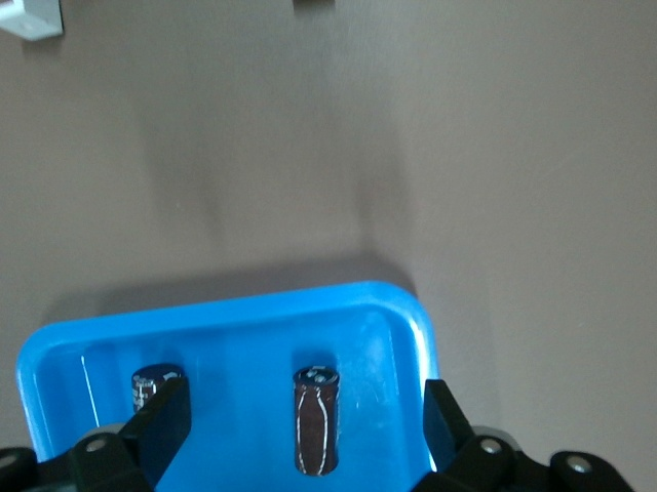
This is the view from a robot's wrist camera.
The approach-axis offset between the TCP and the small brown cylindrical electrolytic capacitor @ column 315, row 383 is 8 cm.
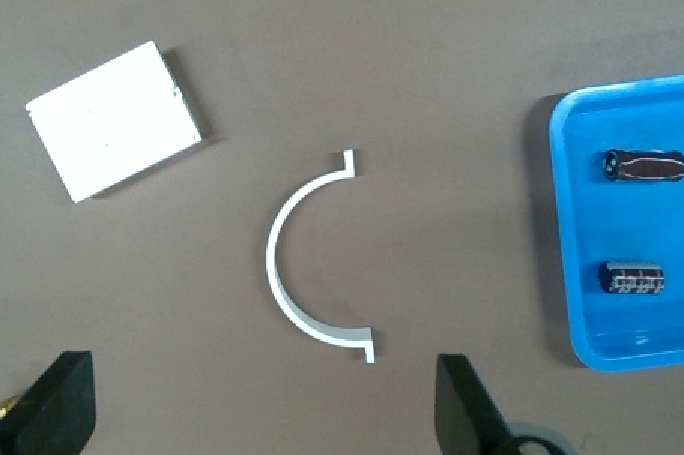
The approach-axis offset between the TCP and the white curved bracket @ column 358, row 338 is 37 cm.
